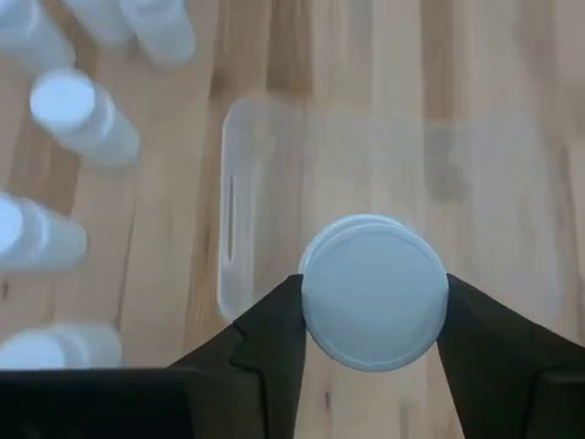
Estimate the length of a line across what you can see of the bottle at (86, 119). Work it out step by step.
Actual size ≈ 4.1 cm
Edge pixels: (64, 145), (108, 95)
Size in pixels = √((108 − 64)² + (145 − 95)²) = 67 px
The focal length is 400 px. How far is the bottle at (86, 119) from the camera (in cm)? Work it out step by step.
Distance = focal length × actual size / size in pixels = 400 × 4.1 / 67 = 24.5 cm
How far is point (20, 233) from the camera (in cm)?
21.1
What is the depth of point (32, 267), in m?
0.24
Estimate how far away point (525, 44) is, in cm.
36.0
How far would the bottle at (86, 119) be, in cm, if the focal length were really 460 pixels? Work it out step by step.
Distance = focal length × actual size / size in pixels = 460 × 4.1 / 67 = 28.1 cm
